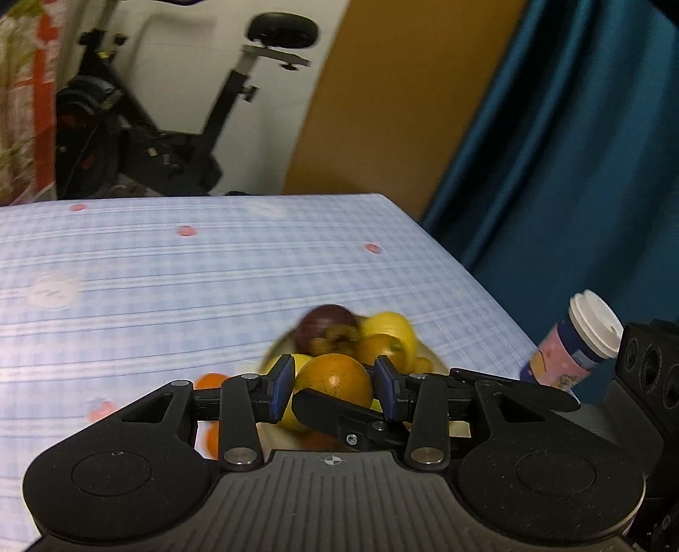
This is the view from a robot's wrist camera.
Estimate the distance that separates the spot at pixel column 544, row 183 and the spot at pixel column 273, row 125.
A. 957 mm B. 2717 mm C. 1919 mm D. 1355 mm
A
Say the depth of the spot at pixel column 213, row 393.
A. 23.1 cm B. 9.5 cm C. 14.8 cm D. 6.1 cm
B
